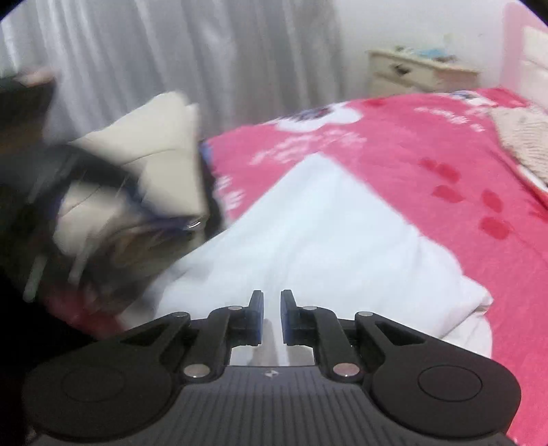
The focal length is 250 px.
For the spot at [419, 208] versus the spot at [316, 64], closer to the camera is the spot at [419, 208].
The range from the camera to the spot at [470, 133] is 400 mm.
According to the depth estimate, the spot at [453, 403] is 38 mm from the camera.
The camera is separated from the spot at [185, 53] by 943 mm.
